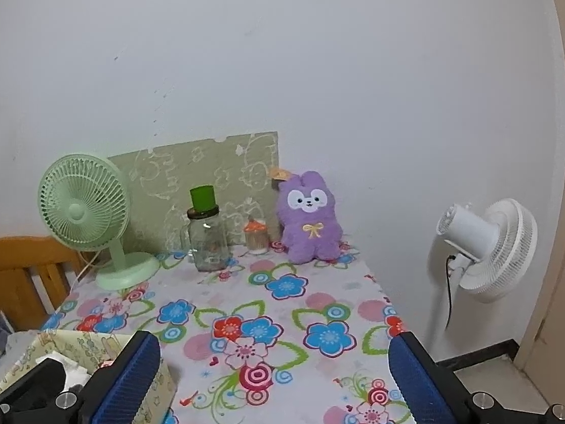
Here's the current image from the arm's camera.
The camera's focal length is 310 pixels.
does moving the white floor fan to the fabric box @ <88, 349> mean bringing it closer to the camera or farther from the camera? closer
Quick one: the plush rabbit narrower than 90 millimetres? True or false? false
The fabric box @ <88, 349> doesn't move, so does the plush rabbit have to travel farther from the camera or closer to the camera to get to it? closer
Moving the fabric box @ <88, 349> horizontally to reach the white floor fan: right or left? right
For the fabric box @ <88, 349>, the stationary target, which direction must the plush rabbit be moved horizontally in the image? left
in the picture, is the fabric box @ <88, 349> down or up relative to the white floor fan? down
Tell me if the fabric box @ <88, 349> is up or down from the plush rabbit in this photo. down
